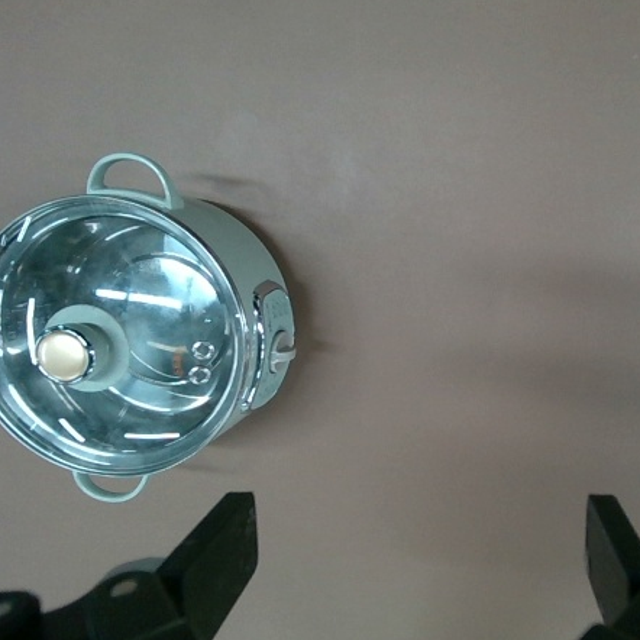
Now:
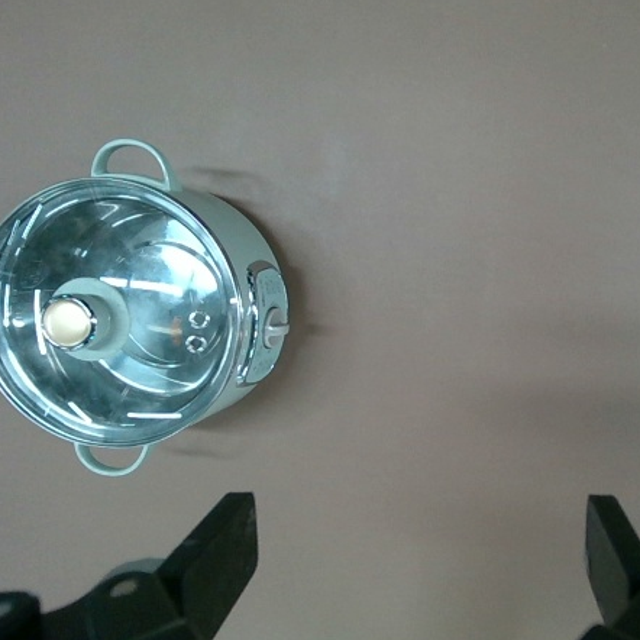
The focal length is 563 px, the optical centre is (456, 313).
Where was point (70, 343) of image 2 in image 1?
[67, 377]
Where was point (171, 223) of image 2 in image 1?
[171, 238]
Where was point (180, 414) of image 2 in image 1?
[182, 440]
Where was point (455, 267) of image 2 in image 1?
[468, 286]
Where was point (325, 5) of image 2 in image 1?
[337, 3]
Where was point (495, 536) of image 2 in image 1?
[501, 558]
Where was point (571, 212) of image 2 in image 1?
[591, 232]
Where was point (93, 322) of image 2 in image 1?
[91, 353]
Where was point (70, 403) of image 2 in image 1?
[67, 426]
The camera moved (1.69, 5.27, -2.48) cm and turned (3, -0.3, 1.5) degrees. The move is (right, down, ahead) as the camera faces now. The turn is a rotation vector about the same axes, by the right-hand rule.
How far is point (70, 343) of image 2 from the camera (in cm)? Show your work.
Same point in image 1: (67, 377)
Lens distortion: small
With the camera's turn undone = (67, 377) rotated by (-3, 0.3, -1.5) degrees = (71, 417)
Disparity in y = 417 - 343 = 74 px
Pixels from centre = 417 - 313 = 104 px
Depth = (focal length * move down - pixels from centre * move ahead) / disparity = (563 * 5.27 - 104 * (-2.48)) / 74 = (2967.01 - (-257.92)) / 74 = 3224.93 / 74 = 43.6 cm
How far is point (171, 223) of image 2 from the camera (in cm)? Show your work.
Same point in image 1: (171, 238)
Lens distortion: small
With the camera's turn undone = (171, 238) rotated by (-3, 0.3, -1.5) degrees = (175, 275)
Disparity in y = 275 - 223 = 52 px
Pixels from centre = 275 - 313 = -38 px
Depth = (focal length * move down - pixels from centre * move ahead) / disparity = (563 * 5.27 - (-38) * (-2.48)) / 52 = (2967.01 - 94.24) / 52 = 2872.77 / 52 = 55.2 cm
